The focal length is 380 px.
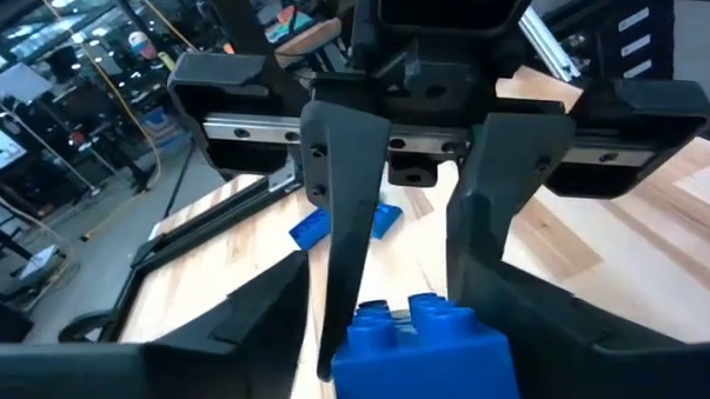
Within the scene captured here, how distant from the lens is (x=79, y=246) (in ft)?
12.103

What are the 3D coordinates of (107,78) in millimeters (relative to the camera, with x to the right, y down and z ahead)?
(-2371, -1163, 3597)

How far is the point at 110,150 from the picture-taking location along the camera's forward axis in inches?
157.85

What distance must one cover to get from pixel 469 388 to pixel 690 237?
1.022 ft

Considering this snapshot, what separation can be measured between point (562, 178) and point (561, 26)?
498 mm

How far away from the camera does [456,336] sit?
0.069 metres

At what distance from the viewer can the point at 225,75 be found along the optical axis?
0.417ft

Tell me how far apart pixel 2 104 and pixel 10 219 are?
3.584 ft

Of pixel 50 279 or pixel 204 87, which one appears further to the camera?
pixel 50 279

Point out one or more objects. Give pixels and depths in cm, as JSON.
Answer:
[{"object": "block", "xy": [423, 352], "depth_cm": 6.6}]

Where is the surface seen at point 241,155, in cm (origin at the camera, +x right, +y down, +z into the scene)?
(-5.1, -2.0, 17.3)

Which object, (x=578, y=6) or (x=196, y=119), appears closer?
(x=196, y=119)

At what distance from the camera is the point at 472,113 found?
0.466ft

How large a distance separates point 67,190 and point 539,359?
5.000 meters

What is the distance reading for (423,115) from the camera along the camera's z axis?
0.144 meters

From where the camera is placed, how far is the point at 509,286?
0.265 ft

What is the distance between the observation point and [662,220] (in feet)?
0.981

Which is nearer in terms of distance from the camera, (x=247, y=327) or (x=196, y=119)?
(x=247, y=327)
